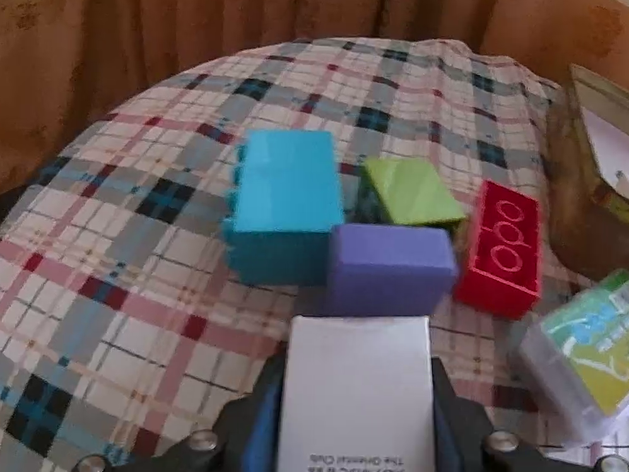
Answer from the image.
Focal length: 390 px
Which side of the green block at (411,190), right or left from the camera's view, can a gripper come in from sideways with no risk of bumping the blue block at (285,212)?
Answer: right
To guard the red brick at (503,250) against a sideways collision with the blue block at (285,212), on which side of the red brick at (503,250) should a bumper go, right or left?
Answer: left
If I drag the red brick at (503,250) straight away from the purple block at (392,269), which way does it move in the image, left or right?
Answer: right
